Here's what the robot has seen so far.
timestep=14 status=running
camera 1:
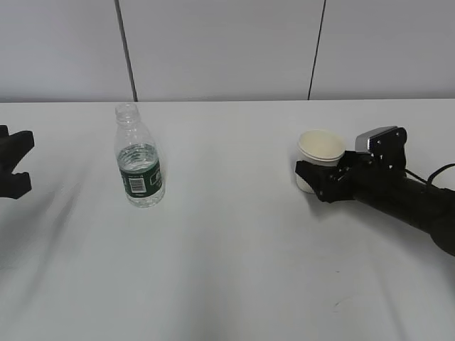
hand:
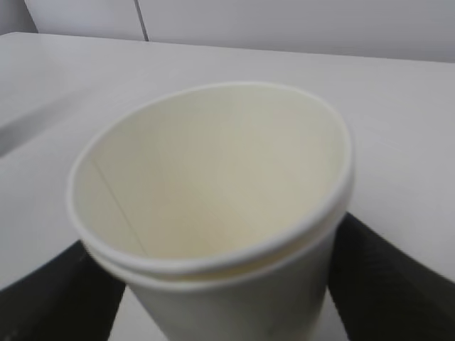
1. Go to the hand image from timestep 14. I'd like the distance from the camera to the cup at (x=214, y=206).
13.5 centimetres
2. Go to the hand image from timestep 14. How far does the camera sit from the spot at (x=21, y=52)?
58.7 centimetres
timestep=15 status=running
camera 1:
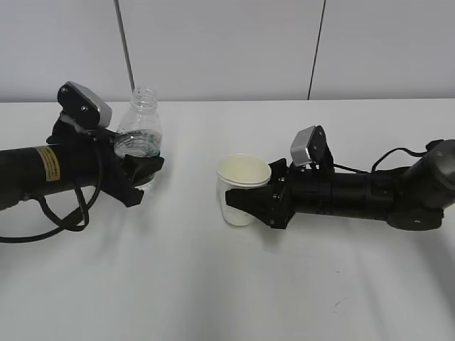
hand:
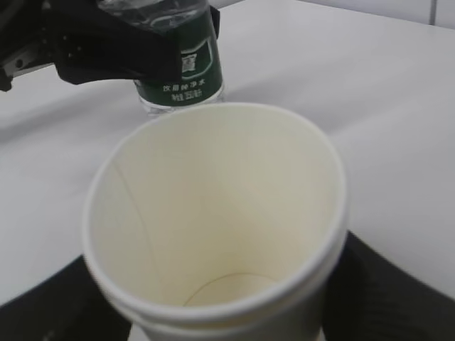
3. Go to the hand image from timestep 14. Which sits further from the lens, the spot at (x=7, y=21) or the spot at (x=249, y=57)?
The spot at (x=7, y=21)
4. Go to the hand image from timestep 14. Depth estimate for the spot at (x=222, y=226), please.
13.9 centimetres
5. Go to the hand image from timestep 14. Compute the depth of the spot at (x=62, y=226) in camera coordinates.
21.7 centimetres
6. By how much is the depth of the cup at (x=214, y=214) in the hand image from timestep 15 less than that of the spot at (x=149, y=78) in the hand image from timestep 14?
25.1 centimetres
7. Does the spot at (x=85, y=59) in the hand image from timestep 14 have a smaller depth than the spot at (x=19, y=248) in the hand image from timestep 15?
No
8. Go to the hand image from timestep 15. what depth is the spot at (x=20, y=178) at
34.0 centimetres
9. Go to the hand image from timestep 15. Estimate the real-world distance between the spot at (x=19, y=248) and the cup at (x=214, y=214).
19.1 centimetres
